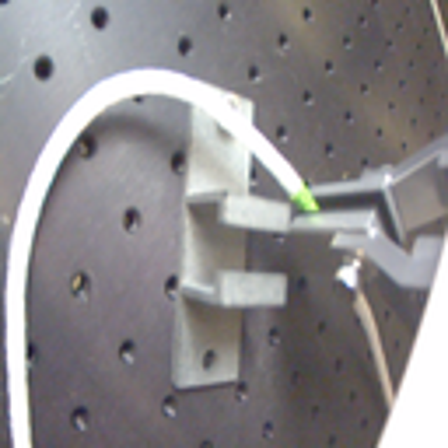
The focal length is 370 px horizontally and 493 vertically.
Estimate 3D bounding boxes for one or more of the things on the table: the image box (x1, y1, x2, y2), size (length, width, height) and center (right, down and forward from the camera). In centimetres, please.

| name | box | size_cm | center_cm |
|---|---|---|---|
| gray plastic bracket | [172, 108, 290, 388] | [7.6, 2.8, 2.8] | [0.3, 0.9, 13.0] |

